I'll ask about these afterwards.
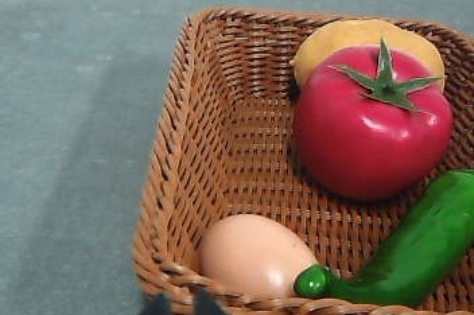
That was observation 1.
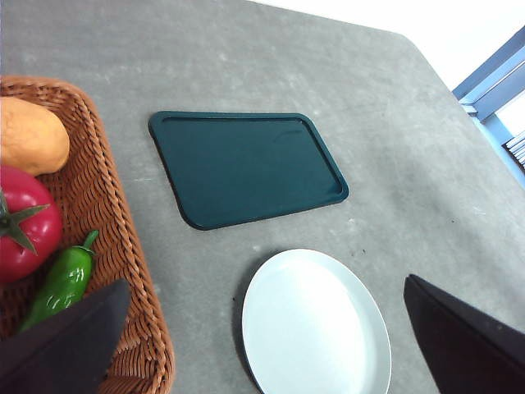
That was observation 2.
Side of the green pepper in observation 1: right.
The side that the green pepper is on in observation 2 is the left.
